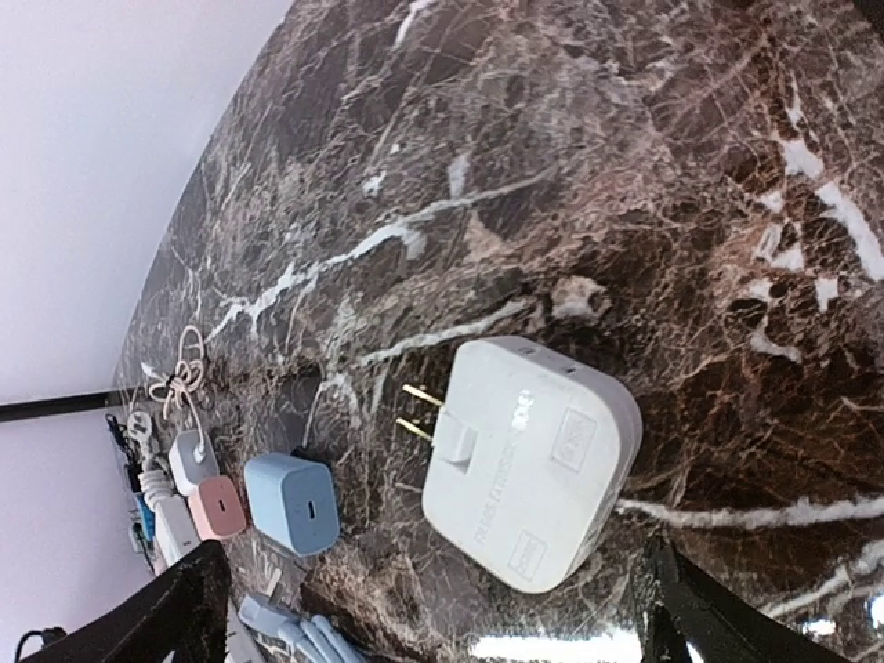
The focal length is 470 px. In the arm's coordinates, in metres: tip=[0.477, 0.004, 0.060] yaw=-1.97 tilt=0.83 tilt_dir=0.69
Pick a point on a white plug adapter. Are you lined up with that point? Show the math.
White plug adapter: at (539, 431)
Going straight down, the gripper lands at: (523, 518)
Offset right in the image ~ 0.003 m
Offset up in the image ~ 0.025 m
Image right, in the arm's axes = (cos(yaw), sin(yaw)) = (cos(-1.97), sin(-1.97)) = (-0.389, -0.921)
Image up, in the arm's axes = (-sin(yaw), cos(yaw)) = (0.921, -0.389)
Move = offset right * image right + offset up * image up = 0.003 * (-0.389, -0.921) + 0.025 * (0.921, -0.389) = (0.022, -0.012) m
Goal = tip + move = (0.477, 0.004) + (0.022, -0.012) = (0.499, -0.008) m
Distance to move = sqrt(0.022**2 + (-0.012)**2) = 0.025 m
Lined up (within 0.02 m)? 0.025 >= 0.02, so no
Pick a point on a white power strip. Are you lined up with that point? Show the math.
White power strip: at (176, 531)
Going straight down, the gripper lands at: (523, 518)
Offset right in the image ~ -0.363 m
Offset up in the image ~ -0.162 m
Image right, in the arm's axes = (cos(yaw), sin(yaw)) = (cos(-1.97), sin(-1.97)) = (-0.389, -0.921)
Image up, in the arm's axes = (-sin(yaw), cos(yaw)) = (0.921, -0.389)
Move = offset right * image right + offset up * image up = -0.363 * (-0.389, -0.921) + (-0.162) * (0.921, -0.389) = (-0.008, 0.397) m
Goal = tip + move = (0.477, 0.004) + (-0.008, 0.397) = (0.469, 0.401) m
Distance to move = sqrt((-0.008)**2 + 0.397**2) = 0.397 m
Lined up (within 0.02 m)? 0.397 >= 0.02, so no
